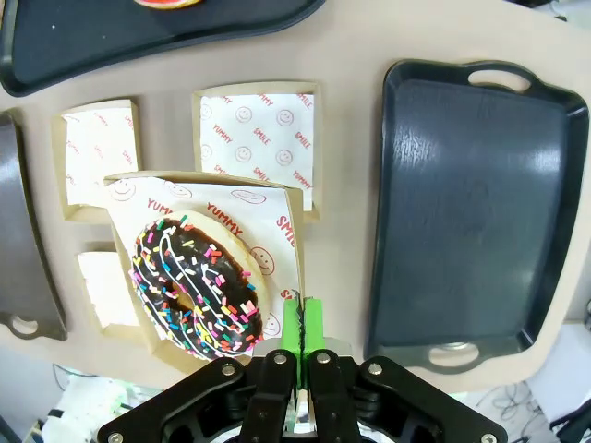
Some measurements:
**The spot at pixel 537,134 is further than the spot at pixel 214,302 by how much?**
6.9 inches

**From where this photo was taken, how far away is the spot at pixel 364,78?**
12.8 inches

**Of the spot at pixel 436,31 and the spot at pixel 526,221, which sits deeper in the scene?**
the spot at pixel 526,221

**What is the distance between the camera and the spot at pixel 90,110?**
13.1 inches

